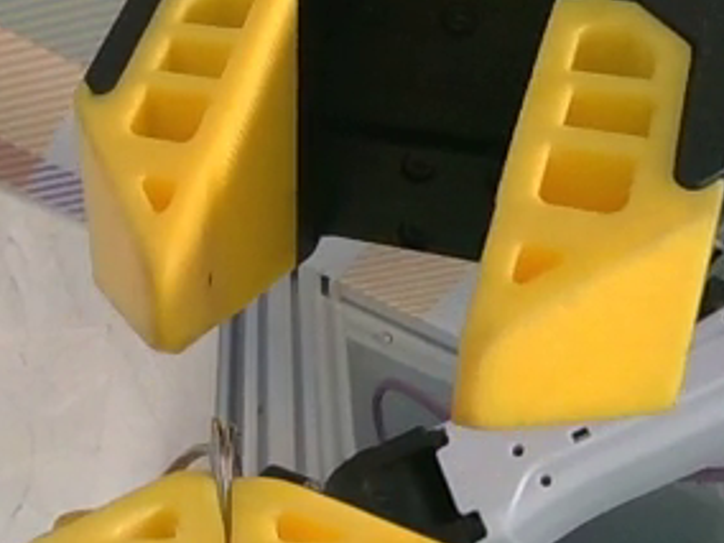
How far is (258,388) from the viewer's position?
27.42 inches

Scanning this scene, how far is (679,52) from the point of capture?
139mm

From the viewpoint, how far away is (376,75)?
0.605 ft

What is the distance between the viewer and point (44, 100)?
70.9cm

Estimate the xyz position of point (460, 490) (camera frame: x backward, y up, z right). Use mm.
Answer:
(-492, -101, 44)

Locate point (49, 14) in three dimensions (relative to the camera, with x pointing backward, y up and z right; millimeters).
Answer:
(-664, 179, -217)

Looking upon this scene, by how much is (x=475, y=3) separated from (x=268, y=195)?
50 millimetres

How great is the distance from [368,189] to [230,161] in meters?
0.06

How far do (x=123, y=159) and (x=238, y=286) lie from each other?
0.03m

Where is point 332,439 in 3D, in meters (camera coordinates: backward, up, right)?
(-0.711, -0.114, -0.022)

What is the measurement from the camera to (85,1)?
0.66 metres

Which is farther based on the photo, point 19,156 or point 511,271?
point 19,156

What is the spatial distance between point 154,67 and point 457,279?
71.2 cm

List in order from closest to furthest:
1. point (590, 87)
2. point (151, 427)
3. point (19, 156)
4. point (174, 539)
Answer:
point (174, 539), point (590, 87), point (151, 427), point (19, 156)

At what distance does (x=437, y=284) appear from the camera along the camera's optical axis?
0.85m

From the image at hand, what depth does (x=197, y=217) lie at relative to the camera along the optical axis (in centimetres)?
12.8

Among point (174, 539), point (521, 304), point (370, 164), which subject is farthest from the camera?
point (370, 164)

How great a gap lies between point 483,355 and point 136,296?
0.04 meters

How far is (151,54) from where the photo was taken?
0.474 feet

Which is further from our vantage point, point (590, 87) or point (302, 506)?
point (590, 87)

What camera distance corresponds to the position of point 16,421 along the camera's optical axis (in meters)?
0.56

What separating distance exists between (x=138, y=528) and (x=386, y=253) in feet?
2.44

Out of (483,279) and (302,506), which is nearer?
(302,506)
